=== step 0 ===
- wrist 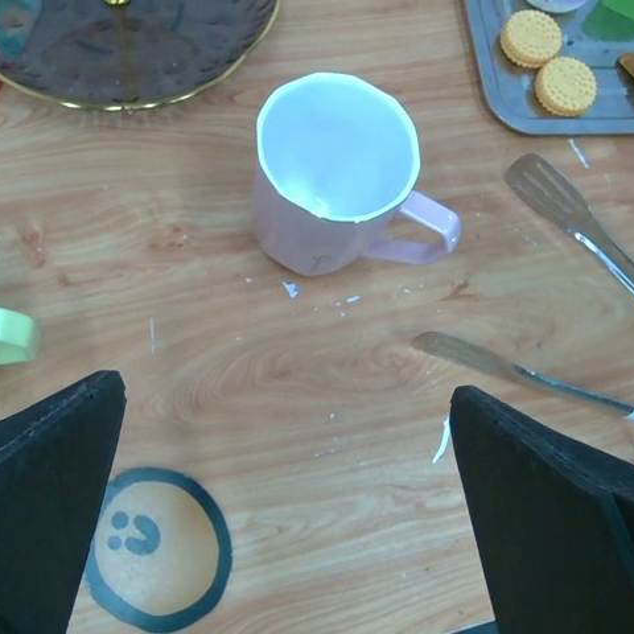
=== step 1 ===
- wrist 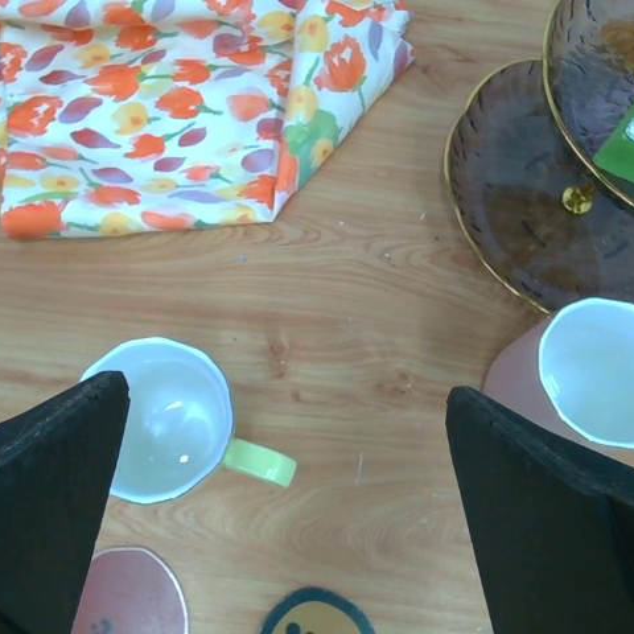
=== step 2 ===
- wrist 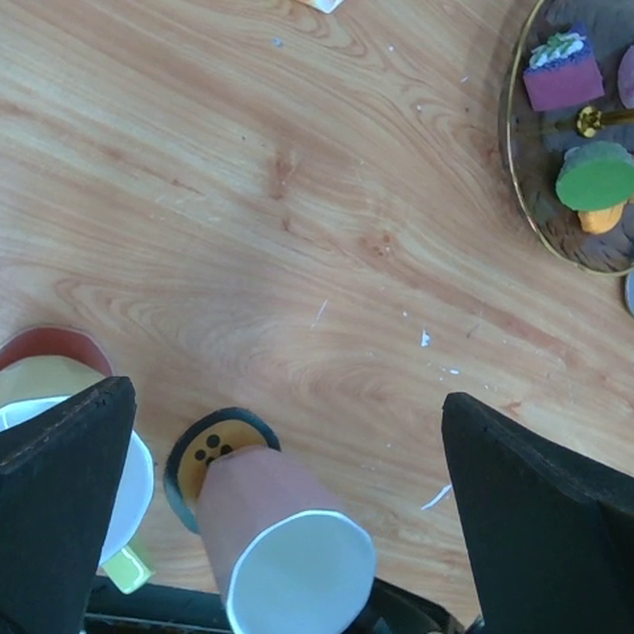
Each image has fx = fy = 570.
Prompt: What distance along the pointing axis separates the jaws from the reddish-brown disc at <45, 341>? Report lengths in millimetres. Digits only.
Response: 117

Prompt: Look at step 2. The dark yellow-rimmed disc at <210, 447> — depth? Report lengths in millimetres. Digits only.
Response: 380

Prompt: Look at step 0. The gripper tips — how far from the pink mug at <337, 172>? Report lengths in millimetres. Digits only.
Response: 236

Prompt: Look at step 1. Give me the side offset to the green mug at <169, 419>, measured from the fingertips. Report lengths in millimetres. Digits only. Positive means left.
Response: +82

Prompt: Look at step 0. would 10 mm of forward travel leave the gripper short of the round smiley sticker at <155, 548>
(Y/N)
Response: Y

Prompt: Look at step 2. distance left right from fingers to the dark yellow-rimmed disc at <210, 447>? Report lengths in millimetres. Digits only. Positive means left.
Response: +53

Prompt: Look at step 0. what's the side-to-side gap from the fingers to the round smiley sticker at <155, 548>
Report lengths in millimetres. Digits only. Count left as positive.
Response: +76

